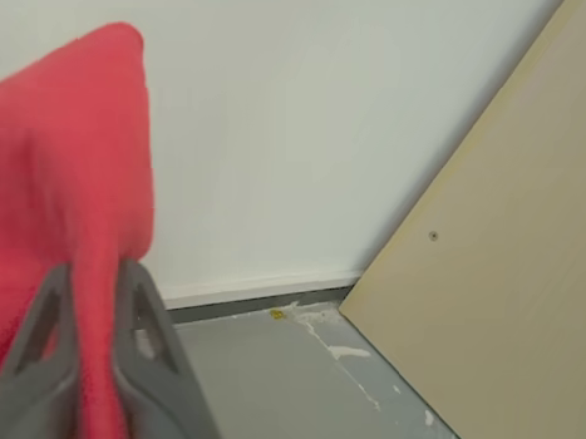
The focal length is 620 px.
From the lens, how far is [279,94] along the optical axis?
72.8 centimetres

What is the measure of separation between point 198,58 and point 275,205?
0.280m

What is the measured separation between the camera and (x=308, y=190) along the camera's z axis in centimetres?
88.0

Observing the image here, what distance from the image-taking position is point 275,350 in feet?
3.161

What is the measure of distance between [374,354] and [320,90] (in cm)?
50.4

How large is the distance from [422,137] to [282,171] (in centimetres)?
25.8

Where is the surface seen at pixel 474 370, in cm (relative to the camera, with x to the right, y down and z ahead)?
(25.4, 22.0, 97.4)

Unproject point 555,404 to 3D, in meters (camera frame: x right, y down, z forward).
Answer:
(0.333, 0.245, 0.904)

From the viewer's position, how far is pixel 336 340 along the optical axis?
41.86 inches

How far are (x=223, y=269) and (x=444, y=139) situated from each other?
0.399 metres

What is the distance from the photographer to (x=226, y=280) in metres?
0.886

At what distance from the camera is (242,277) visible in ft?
2.977

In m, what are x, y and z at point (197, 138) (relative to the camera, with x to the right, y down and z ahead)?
(-0.104, -0.090, 0.687)

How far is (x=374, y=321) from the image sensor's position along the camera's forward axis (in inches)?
42.53

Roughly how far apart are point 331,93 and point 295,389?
1.361ft

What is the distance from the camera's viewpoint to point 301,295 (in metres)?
1.071

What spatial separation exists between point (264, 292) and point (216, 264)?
0.143 meters

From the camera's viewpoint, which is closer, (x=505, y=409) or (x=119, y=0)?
(x=119, y=0)

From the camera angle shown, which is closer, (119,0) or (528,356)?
(119,0)

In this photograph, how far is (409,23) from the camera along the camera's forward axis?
796 mm
